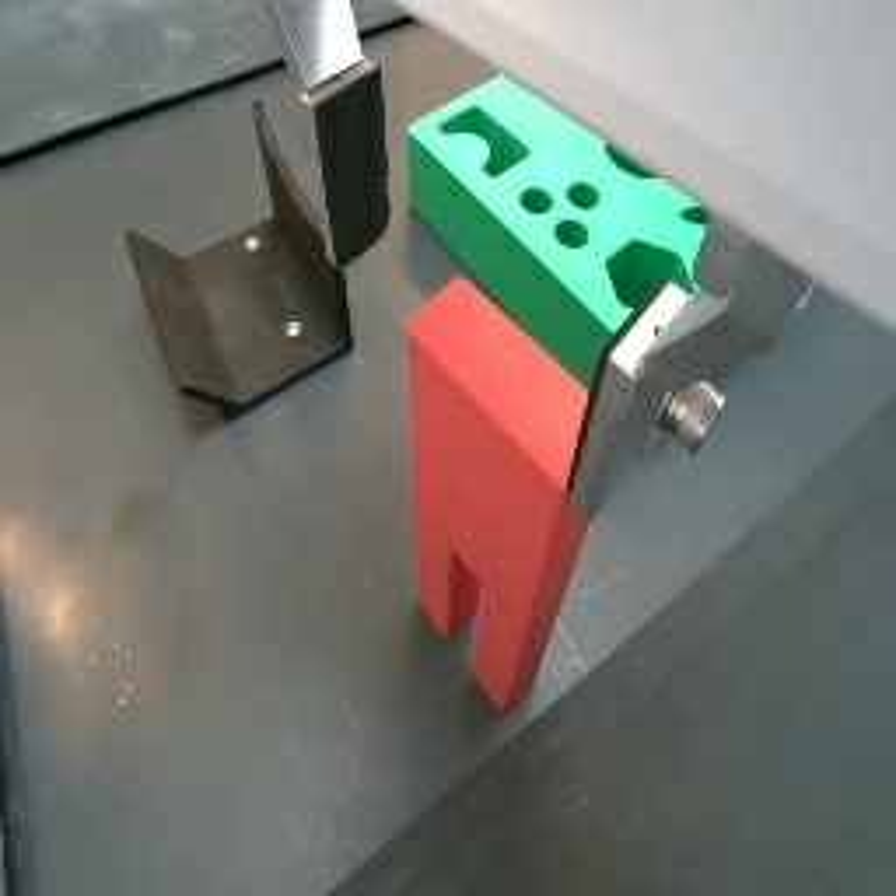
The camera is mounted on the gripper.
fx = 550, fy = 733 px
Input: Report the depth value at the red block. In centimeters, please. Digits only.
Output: 14.8
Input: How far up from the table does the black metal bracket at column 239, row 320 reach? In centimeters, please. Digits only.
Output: 5.1
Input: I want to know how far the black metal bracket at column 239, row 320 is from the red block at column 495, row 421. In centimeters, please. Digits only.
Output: 26.8
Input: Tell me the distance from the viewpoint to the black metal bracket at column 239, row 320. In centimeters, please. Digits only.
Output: 36.4
